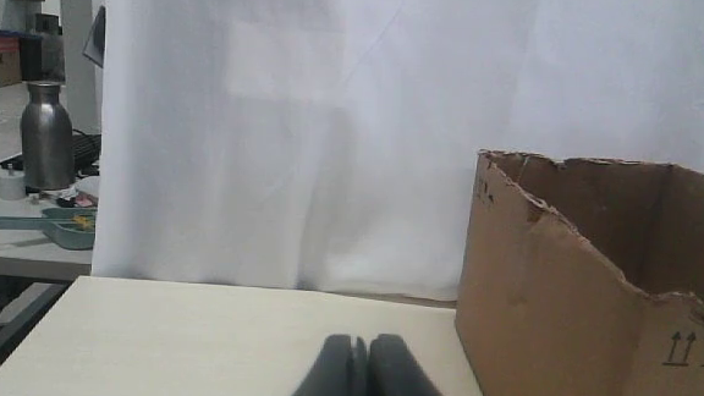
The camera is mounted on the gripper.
(1) If you kept only the pixel columns with index above width / 2, would the metal bottle @ (47, 128) still be visible?
Solution: no
(2) Which half of the picture (left or right) would you mask so that the part of the cardboard box @ (616, 357) disappears?
Solution: right
